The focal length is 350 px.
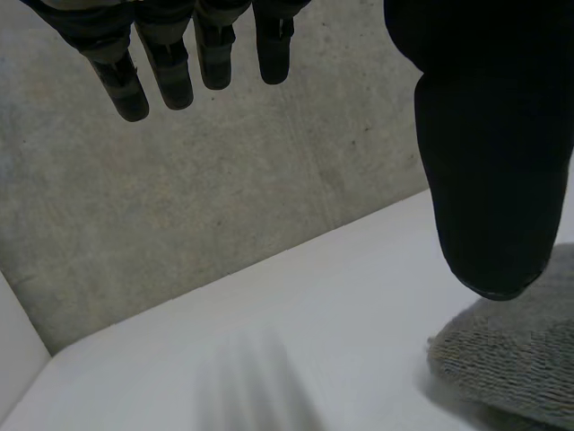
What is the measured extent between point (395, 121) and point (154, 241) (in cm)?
53.8

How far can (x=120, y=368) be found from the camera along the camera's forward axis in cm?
47.4

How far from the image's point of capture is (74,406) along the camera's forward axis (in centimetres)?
42.3

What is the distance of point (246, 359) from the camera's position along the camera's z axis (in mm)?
401

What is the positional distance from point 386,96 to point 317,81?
0.15m

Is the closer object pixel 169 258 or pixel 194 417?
pixel 194 417

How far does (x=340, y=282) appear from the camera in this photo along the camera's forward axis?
1.648ft

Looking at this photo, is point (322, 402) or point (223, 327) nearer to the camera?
point (322, 402)

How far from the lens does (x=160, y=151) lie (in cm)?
62.5

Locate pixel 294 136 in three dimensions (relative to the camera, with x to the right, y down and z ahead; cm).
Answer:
(1.3, -16.0, 68.4)

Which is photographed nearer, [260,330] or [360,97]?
[260,330]

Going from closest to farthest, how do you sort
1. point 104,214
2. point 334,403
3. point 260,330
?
point 334,403
point 260,330
point 104,214

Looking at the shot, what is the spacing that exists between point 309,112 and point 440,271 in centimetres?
39.6

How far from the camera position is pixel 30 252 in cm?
59.8

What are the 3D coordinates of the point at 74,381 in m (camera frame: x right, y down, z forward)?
(-0.297, 0.227, 0.487)

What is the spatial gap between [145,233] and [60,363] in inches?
9.72

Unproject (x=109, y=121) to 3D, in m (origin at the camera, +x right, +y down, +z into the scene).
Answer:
(-0.304, -0.165, 0.598)

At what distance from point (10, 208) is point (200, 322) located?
1.233 feet

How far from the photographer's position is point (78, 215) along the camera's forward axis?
60.8 cm

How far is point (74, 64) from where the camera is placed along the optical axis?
571 mm

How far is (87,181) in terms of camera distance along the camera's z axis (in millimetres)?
604

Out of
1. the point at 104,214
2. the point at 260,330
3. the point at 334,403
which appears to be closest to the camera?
the point at 334,403

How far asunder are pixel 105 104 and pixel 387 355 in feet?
1.90
